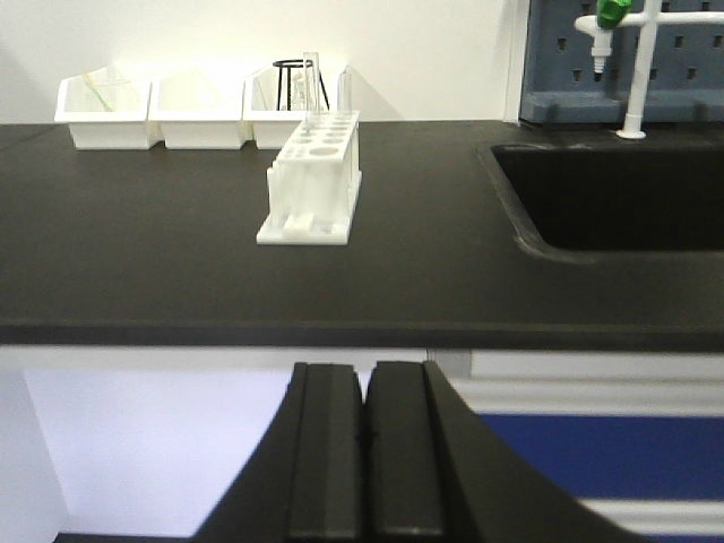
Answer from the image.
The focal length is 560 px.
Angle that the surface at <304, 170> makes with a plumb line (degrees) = 39
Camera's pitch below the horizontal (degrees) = 28
